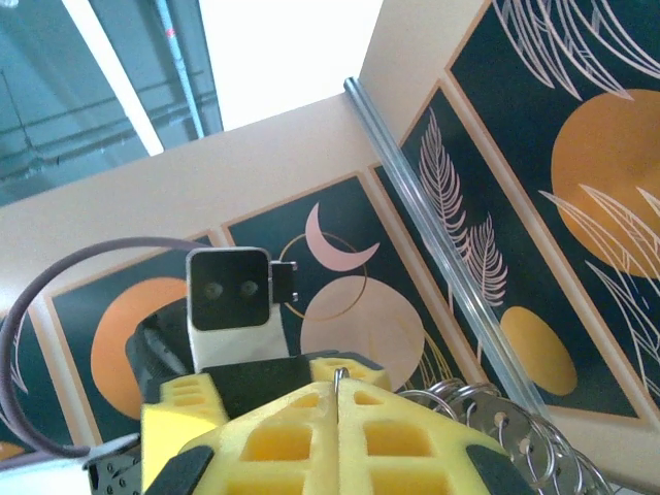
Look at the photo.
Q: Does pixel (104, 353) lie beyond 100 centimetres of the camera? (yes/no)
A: No
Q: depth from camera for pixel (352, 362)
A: 19.0 centimetres
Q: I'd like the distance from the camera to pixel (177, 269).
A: 80.0 centimetres
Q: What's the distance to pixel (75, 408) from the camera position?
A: 71.2 centimetres
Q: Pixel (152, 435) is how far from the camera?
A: 13.1 centimetres
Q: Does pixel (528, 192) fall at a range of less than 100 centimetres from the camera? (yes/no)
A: Yes
